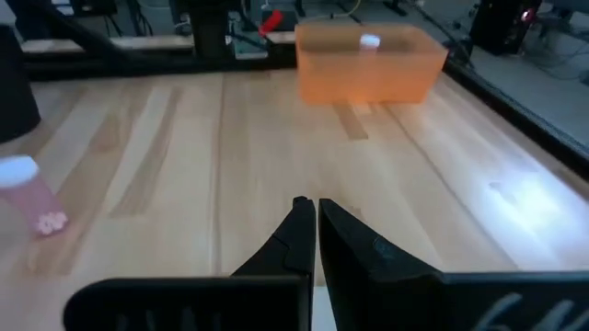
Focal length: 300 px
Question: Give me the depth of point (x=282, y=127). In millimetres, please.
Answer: About 349 mm.

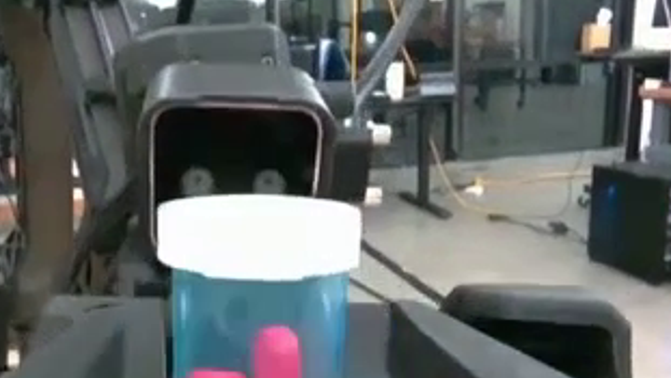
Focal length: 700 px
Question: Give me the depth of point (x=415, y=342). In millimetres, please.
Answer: About 97 mm.

